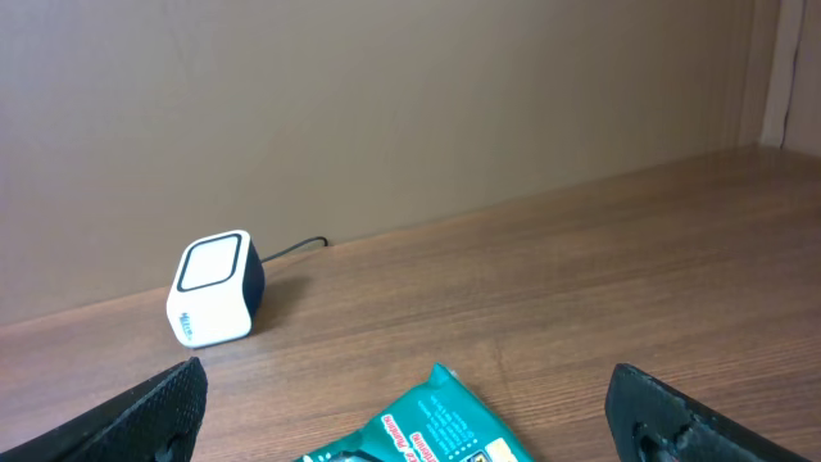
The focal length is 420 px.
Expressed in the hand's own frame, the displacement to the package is 2.0cm to the right, 15.6cm down and 12.0cm forward.
